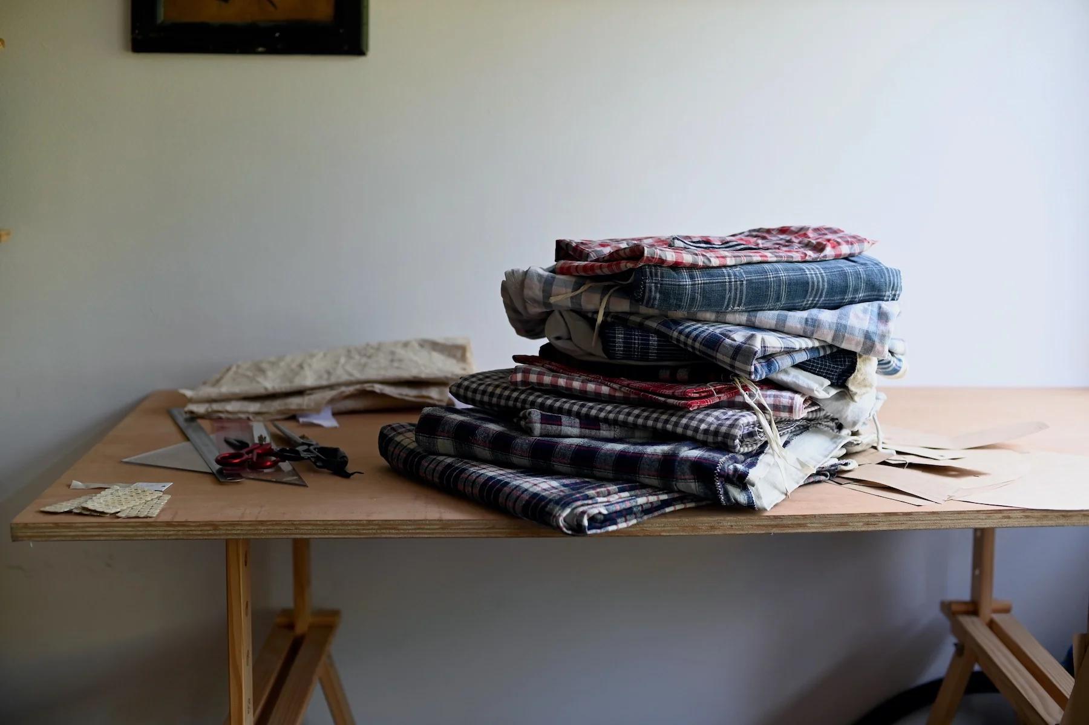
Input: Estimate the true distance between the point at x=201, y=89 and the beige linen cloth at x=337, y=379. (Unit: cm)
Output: 51.0 cm
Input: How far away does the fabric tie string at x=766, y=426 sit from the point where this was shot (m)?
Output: 1.547 m
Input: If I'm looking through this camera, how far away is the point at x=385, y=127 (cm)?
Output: 214.8 cm
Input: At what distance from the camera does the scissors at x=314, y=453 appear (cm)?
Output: 169.4 cm
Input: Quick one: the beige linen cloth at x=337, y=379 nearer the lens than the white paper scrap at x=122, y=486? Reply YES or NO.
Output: NO
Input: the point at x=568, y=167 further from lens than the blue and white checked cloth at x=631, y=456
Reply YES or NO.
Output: YES
